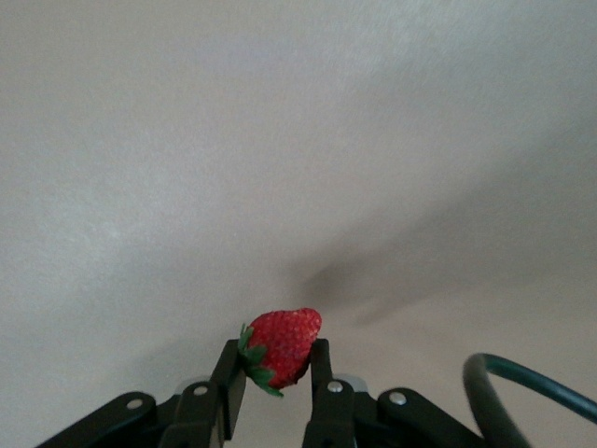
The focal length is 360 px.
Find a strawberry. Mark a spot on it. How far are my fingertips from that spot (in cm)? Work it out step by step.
Where the fingertips would meet: at (277, 357), depth ≈ 16.4 cm
Strawberry: at (274, 344), depth ≈ 14.9 cm
Forward = object depth - fingertip depth = 14.9 - 16.4 = -1.5 cm
Right of the fingertips ≈ 0.0 cm
Down from the fingertips ≈ -1.0 cm
Straight-line distance = √(forward² + right² + down²) = √((-1.5)² + 0.0² + (-1.0)²) = 1.8 cm
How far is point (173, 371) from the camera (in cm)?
21.4
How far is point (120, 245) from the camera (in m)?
0.198
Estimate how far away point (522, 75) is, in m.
0.170
